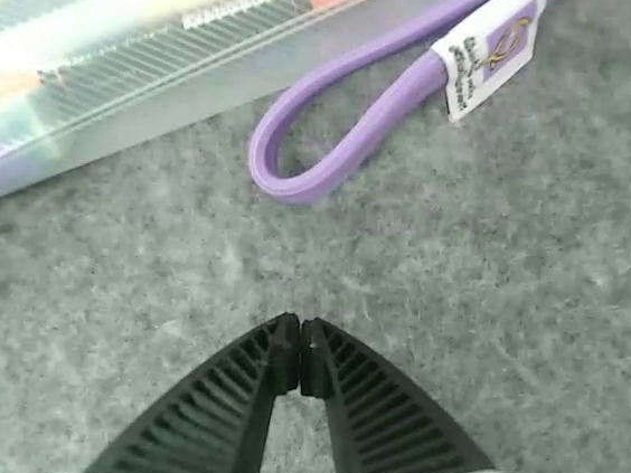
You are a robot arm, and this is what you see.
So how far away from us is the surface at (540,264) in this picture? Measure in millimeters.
133 mm
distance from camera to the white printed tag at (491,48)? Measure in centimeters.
13.0 cm
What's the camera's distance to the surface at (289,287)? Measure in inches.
5.4 in
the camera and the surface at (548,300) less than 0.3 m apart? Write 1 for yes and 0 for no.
1
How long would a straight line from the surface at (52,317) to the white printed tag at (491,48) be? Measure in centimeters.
13.7 cm
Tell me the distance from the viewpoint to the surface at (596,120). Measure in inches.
5.4 in
